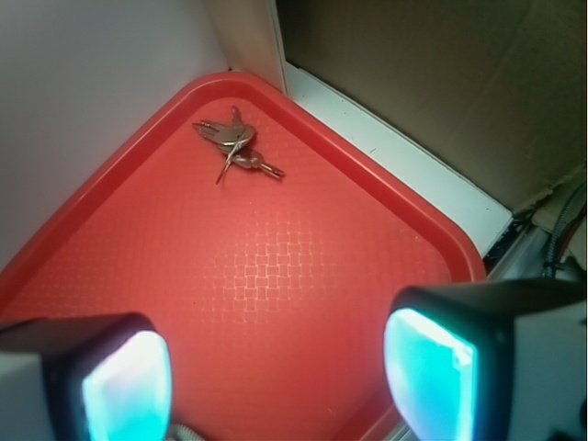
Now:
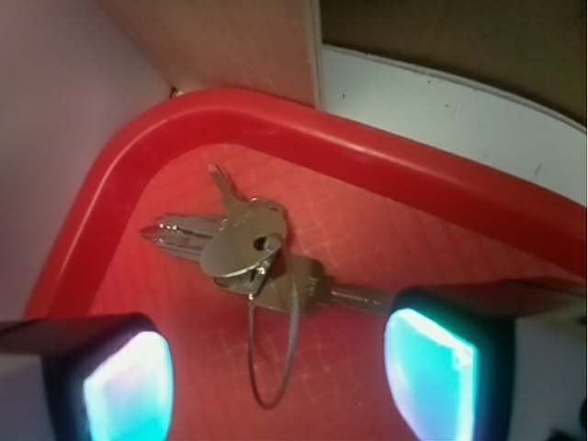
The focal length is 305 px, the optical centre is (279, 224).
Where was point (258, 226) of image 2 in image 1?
[242, 131]
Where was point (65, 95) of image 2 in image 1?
[185, 54]
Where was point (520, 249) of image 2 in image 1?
[346, 174]
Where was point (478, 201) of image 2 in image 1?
[328, 144]
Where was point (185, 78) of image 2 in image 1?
[237, 65]
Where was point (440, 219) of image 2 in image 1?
[318, 154]
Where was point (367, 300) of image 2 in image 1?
[273, 172]
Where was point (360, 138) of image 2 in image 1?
[293, 108]
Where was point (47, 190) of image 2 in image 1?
[162, 90]
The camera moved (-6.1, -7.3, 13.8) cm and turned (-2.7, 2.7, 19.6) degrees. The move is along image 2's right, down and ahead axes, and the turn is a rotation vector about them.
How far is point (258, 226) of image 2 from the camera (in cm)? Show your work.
In image 1: (242, 131)
Lens distortion: small
With the camera's turn undone = (242, 131) rotated by (2.7, -2.7, -19.6) degrees = (195, 135)
Parallax in y = 135 - 226 = -91 px
Pixels from centre = 135 - 224 = -89 px
Depth = (focal length * move down - pixels from centre * move ahead) / parallax = (305 * (-7.3) - (-89) * 13.8) / (-91) = (-2226.5 - (-1228.2)) / (-91) = -998.3 / (-91) = 11.0 cm
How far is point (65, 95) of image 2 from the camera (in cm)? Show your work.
In image 1: (185, 54)
Lens distortion: too large to triangulate
Depth by eye ≈ 10.2 cm
